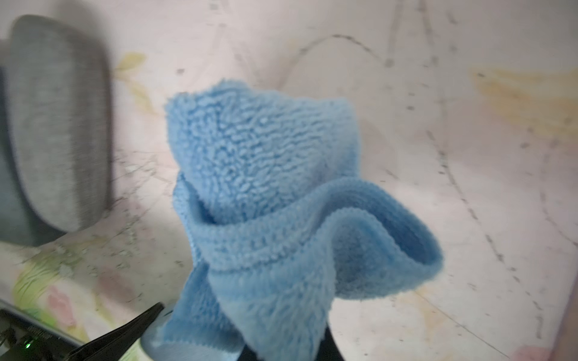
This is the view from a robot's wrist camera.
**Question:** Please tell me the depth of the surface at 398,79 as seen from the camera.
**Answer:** about 11.8 centimetres

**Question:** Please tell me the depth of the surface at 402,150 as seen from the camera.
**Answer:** about 12.7 centimetres

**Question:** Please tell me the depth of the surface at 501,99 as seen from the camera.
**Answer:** about 10.9 centimetres

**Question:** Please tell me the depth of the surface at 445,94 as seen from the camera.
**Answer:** about 11.4 centimetres

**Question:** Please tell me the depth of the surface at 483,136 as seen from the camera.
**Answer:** about 11.5 centimetres

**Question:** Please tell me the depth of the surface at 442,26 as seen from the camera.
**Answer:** about 10.6 centimetres

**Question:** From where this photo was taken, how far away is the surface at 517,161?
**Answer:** about 11.4 centimetres

